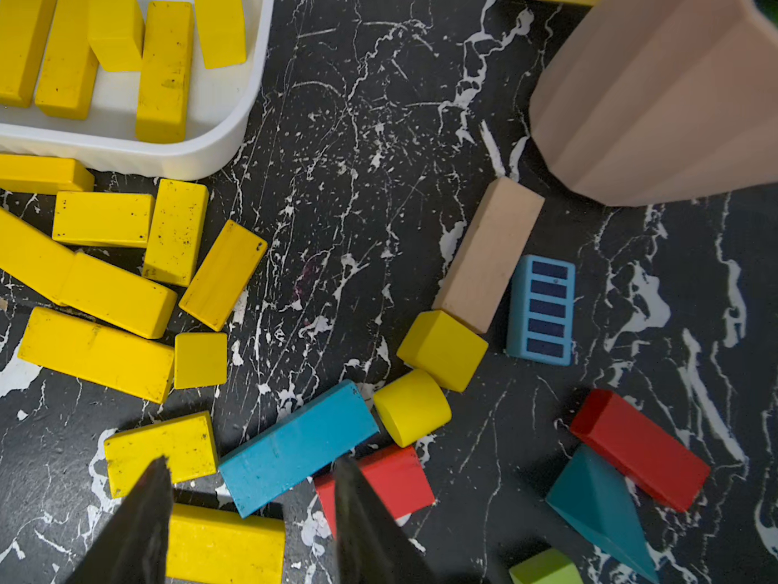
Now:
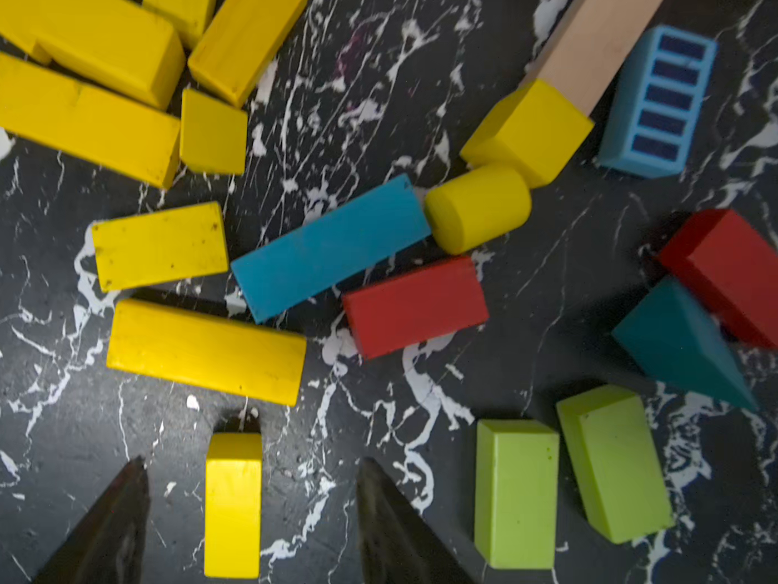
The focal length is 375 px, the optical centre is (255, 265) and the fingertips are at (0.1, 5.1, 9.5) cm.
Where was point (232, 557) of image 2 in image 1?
out of view
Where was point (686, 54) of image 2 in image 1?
[554, 276]
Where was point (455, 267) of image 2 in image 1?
[403, 457]
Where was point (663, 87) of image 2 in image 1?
[542, 300]
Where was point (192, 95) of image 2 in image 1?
[183, 335]
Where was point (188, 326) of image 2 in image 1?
[186, 527]
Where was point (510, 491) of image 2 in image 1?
out of view
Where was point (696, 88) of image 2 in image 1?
[566, 299]
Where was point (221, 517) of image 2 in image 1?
out of view
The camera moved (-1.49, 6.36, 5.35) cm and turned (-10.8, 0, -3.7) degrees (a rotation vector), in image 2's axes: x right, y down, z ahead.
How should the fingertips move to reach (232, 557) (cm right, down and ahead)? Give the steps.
Match in image 1: out of view, so can't triangulate
Depth ≈ 16.5 cm
Right of the camera ≈ -1.0 cm
Down from the camera ≈ 12.0 cm
Offset = (right, down, depth) − fingertips = (-1.0, 12.0, 16.5) − (0.1, 5.1, 9.5) = (-1.1, 6.9, 7.0) cm
Between the fingers? no
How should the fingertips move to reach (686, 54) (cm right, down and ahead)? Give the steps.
Match in image 1: (554, 276)
Lens distortion: small, but non-square pixels can throw off triangulation
Depth ≈ 16.9 cm
Right of the camera ≈ 19.5 cm
Down from the camera ≈ -8.9 cm
Offset = (right, down, depth) − fingertips = (19.5, -8.9, 16.9) − (0.1, 5.1, 9.5) = (19.4, -14.0, 7.4) cm
Between the fingers? no
